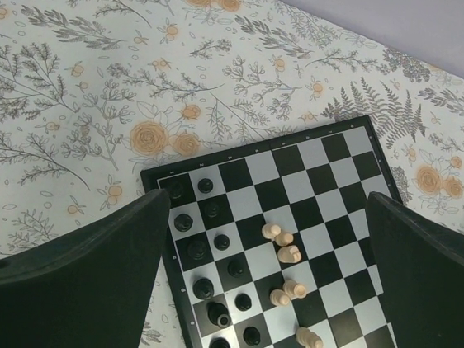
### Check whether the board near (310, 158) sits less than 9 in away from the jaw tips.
no

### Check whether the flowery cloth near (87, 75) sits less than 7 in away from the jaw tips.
no

